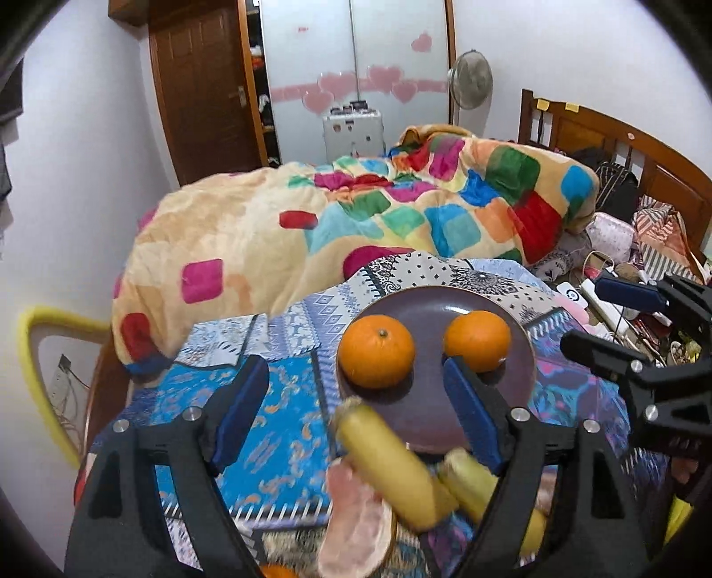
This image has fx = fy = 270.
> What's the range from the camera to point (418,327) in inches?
approximately 11.4 inches
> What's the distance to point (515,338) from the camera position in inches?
approximately 9.8 inches
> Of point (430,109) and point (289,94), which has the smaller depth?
point (289,94)
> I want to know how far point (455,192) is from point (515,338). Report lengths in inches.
approximately 22.6 inches
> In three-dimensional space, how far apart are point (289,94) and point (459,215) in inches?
approximately 64.5 inches
